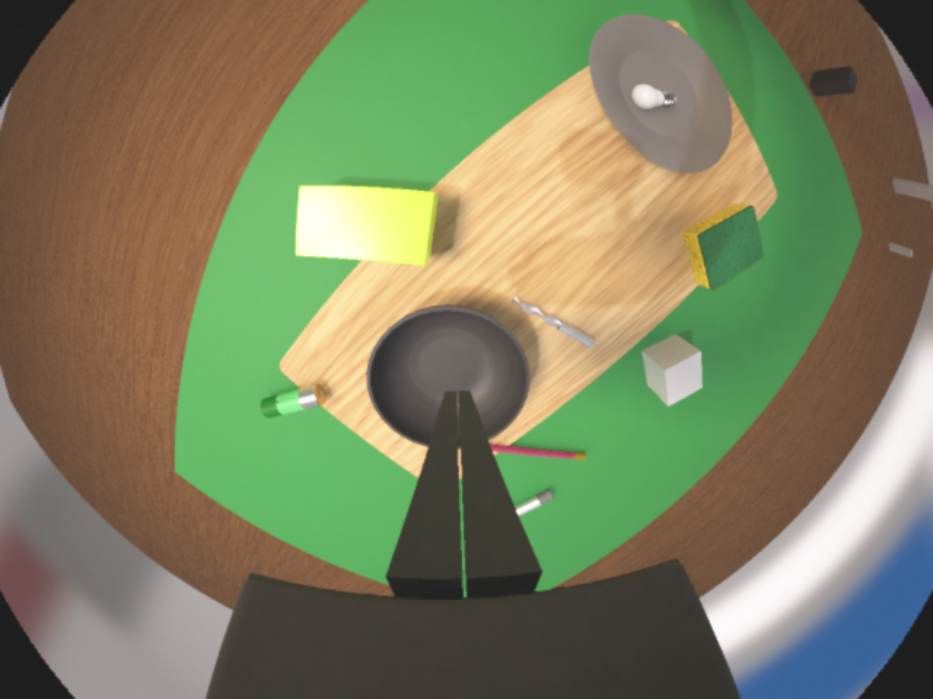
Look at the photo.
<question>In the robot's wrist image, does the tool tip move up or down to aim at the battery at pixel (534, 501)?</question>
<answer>down</answer>
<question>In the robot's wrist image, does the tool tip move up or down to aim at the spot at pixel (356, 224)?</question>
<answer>up</answer>
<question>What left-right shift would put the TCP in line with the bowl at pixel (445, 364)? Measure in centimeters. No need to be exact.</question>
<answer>1cm left</answer>
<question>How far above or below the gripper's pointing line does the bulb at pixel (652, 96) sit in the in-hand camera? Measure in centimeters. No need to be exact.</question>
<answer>19cm up</answer>
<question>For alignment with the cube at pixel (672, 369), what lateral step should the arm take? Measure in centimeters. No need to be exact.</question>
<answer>19cm right</answer>
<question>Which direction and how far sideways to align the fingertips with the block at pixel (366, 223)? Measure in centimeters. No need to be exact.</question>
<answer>6cm left</answer>
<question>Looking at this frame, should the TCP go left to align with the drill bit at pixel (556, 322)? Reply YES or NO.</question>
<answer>NO</answer>
